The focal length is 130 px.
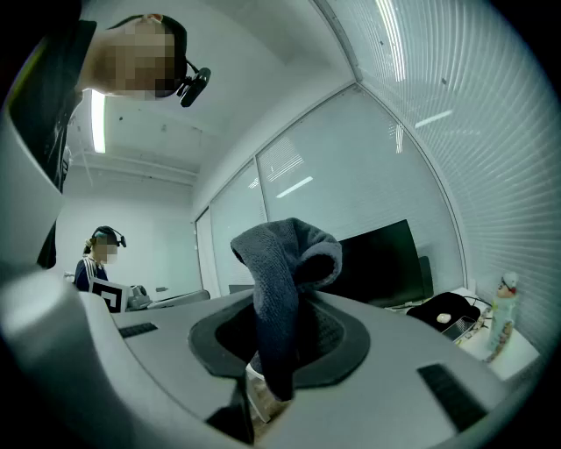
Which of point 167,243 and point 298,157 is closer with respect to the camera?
point 298,157

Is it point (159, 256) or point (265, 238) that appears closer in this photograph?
point (265, 238)

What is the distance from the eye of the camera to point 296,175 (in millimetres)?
1109

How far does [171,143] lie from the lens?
6.843ft

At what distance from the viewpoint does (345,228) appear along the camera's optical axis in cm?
83.4

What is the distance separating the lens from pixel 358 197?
0.795m

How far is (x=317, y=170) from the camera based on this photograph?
988mm

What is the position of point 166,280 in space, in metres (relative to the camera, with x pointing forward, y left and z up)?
(2.001, 2.292, -1.165)

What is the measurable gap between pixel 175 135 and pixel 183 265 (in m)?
2.691

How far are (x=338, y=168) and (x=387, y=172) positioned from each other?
33.1cm

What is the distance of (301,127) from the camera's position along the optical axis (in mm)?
1102

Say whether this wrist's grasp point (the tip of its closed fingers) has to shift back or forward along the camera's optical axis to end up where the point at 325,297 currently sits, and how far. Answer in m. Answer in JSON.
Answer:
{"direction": "back", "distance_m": 0.022}

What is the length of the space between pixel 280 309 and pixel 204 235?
2737 millimetres

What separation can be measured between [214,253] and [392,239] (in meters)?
2.215

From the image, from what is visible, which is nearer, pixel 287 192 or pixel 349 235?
pixel 349 235

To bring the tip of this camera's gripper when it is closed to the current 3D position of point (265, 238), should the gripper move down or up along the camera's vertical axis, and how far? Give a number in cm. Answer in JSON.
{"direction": "up", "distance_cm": 4.1}

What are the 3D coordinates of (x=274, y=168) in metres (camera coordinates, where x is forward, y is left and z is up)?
(1.276, 0.070, 0.529)

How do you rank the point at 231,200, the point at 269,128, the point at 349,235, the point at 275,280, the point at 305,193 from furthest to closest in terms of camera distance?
the point at 231,200
the point at 269,128
the point at 305,193
the point at 349,235
the point at 275,280

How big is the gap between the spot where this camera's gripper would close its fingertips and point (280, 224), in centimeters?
5.1

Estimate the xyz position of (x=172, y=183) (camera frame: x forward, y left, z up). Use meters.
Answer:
(2.722, 2.768, 0.955)

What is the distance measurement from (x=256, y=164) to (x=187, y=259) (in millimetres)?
2468

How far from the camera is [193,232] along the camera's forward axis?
106.47 inches

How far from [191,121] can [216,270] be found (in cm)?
266.2

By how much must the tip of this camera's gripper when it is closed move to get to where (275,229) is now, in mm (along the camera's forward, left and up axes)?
(0, -2, 47)

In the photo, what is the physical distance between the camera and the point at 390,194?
66.8cm

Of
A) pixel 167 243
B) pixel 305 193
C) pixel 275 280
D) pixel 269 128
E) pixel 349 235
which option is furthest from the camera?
pixel 167 243

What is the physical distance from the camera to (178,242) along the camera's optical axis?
242.2cm
